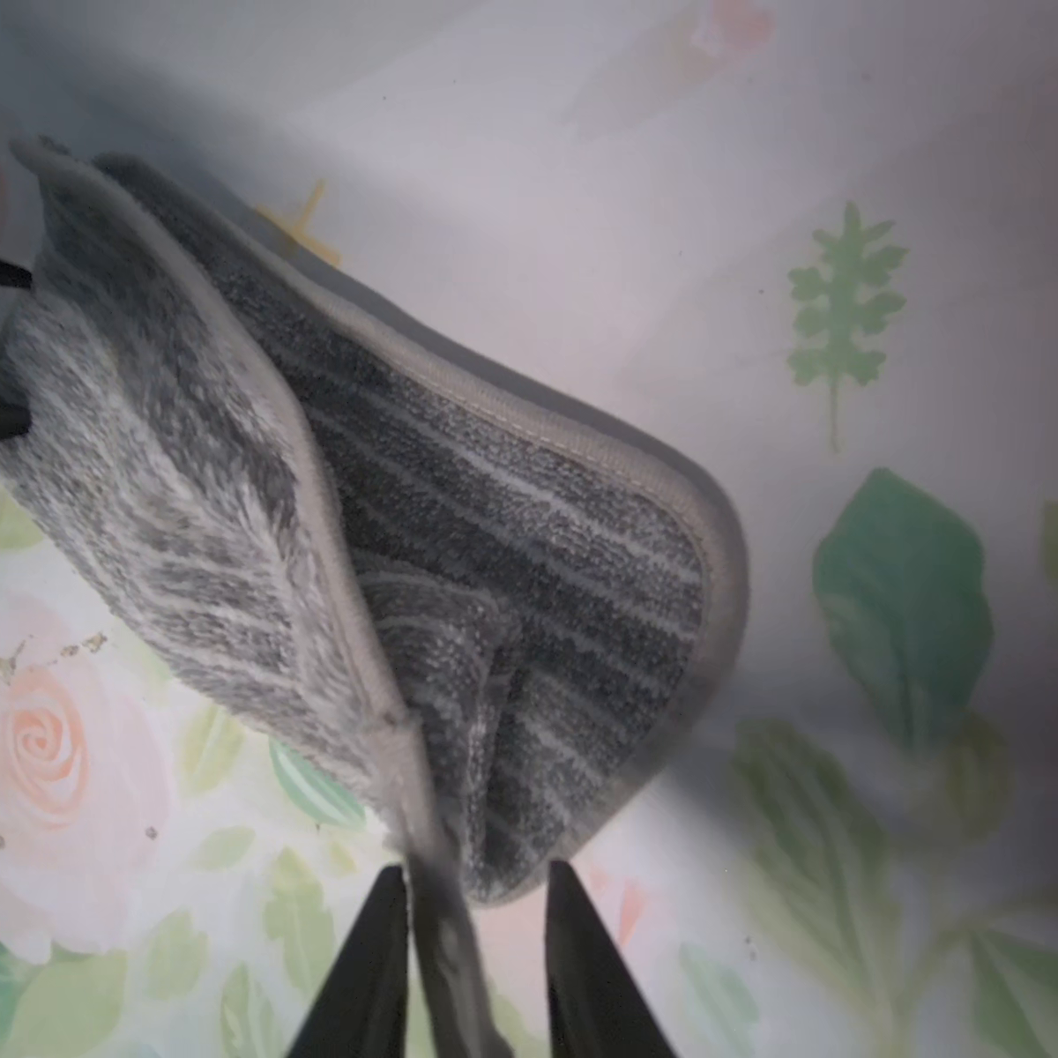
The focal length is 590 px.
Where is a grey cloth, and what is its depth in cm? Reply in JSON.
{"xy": [449, 589], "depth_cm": 13.9}
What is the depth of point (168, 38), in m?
0.184
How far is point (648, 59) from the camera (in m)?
0.140
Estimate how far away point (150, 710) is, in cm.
18.4
